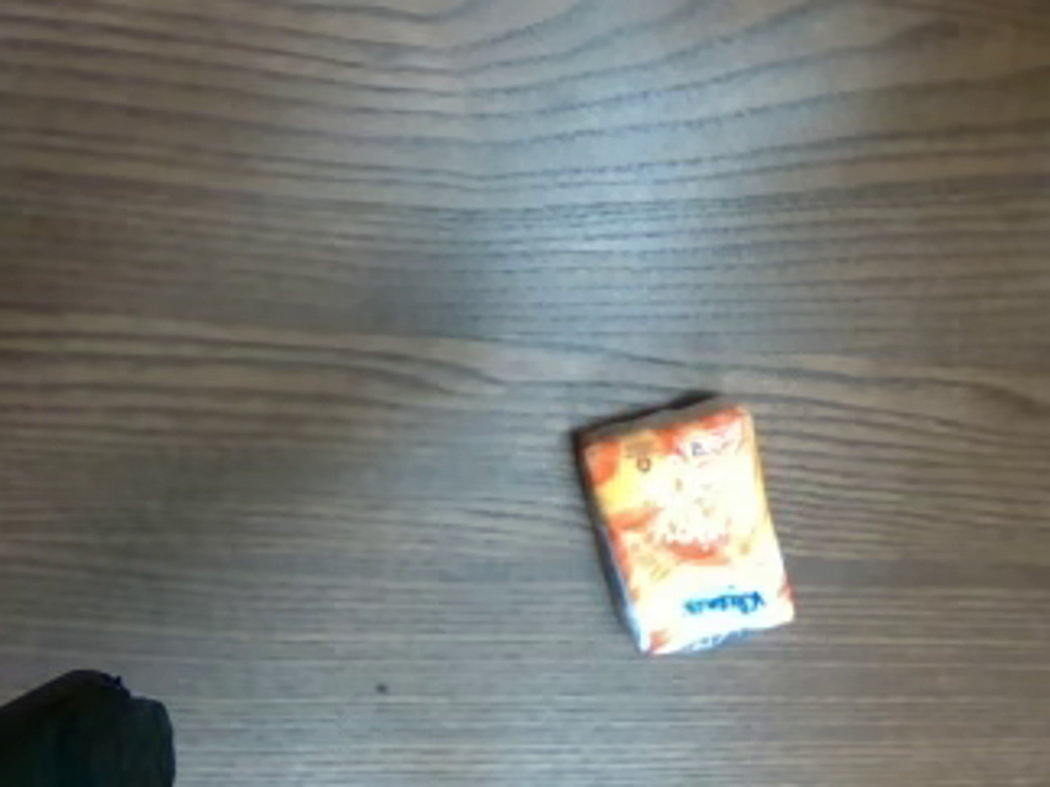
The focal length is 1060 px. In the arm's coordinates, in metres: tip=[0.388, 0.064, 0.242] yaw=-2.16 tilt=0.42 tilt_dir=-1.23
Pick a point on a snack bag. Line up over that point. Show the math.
Snack bag: at (671, 463)
Where the gripper would land: (448, 376)
Gap right in the picture ~ 0.065 m
Gap up in the picture ~ -0.024 m
Picture right, in the arm's axes = (cos(yaw), sin(yaw)) = (cos(-2.16), sin(-2.16)) = (-0.556, -0.831)
Picture up, in the arm's axes = (-sin(yaw), cos(yaw)) = (0.831, -0.556)
Move = gap right * picture right + gap up * picture up = 0.065 * (-0.556, -0.831) + (-0.024) * (0.831, -0.556) = (-0.056, -0.041) m
Goal = tip + move = (0.388, 0.064) + (-0.056, -0.041) = (0.332, 0.023) m
Length of the move = sqrt((-0.056)**2 + (-0.041)**2) = 0.069 m
Already lined up (within 0.02 m)? 0.069 >= 0.02, so no
